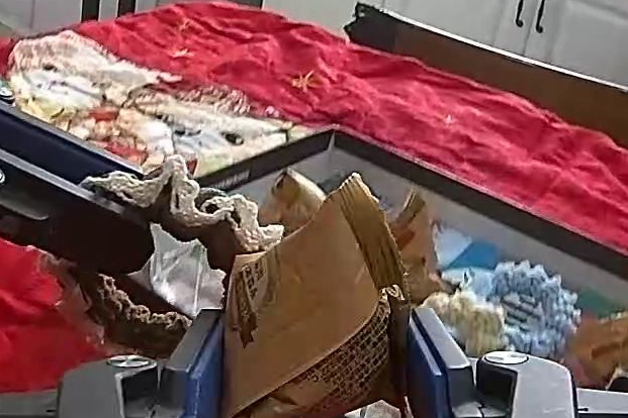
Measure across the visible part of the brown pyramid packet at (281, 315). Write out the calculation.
Real size ≈ 3.0 cm
Opposite edges: (223, 312), (389, 321)
Apparent size = √((389 - 223)² + (321 - 312)²) = 166 px
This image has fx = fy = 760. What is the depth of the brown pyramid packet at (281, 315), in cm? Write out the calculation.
Depth = focal length × real size / apparent size = 760 × 3.0 / 166 = 13.7 cm
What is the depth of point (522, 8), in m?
1.913
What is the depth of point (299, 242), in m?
0.133
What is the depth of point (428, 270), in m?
0.386
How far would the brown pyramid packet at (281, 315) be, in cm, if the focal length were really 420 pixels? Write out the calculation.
Depth = focal length × real size / apparent size = 420 × 3.0 / 166 = 7.6 cm
